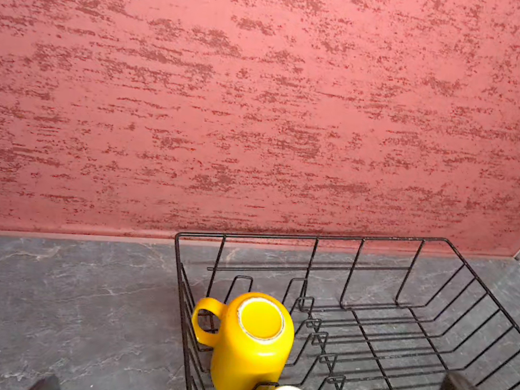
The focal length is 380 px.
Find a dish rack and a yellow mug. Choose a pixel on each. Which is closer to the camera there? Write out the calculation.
Dish rack: pixel (396, 314), depth ≈ 63.2 cm
Yellow mug: pixel (250, 343), depth ≈ 38.0 cm
Depths: 38.0 < 63.2
Closer to the camera: yellow mug
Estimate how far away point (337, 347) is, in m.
0.55
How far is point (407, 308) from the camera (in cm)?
64.5
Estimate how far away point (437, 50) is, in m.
0.54
